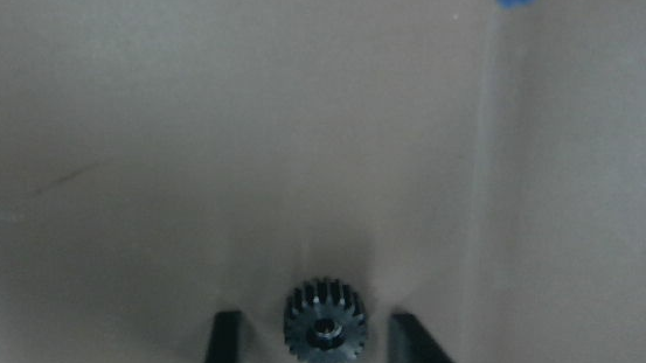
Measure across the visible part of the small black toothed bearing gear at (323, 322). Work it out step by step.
Real size ≈ 2.3 cm
Opposite edges: (284, 327), (365, 318)
Size in pixels = √((365 - 284)² + (327 - 318)²) = 81 px
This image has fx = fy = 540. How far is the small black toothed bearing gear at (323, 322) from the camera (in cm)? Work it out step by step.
Depth = focal length · real size / size in pixels = 540 · 2.3 / 81 = 15.3 cm
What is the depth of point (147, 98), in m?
0.144
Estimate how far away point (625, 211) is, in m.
0.149
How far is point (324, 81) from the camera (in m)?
0.142
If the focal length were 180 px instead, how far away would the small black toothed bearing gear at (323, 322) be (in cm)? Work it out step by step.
Depth = focal length · real size / size in pixels = 180 · 2.3 / 81 = 5.1 cm
